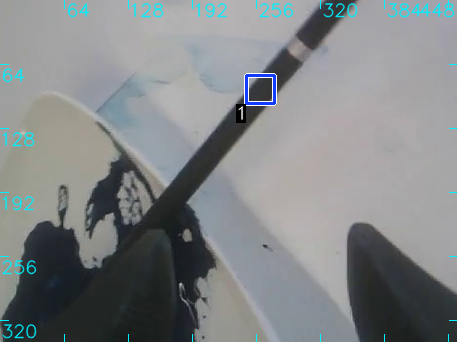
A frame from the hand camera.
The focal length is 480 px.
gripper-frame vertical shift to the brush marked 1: 17 mm up
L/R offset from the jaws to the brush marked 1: 5 mm to the right
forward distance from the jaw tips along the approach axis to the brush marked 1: 114 mm
